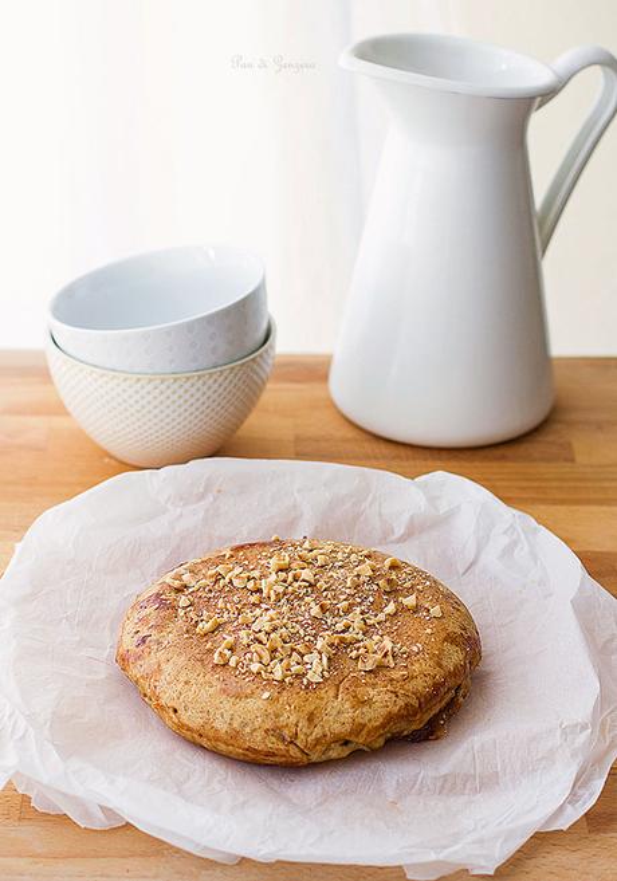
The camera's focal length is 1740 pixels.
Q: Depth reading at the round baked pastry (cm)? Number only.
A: 96.1
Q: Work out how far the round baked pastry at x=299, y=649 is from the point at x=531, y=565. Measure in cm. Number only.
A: 18.0
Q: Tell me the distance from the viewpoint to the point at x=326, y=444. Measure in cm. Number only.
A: 124.2
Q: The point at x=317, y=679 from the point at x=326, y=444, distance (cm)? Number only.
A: 32.4
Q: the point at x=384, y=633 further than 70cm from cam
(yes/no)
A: yes
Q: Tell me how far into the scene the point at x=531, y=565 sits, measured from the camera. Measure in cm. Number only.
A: 106.5
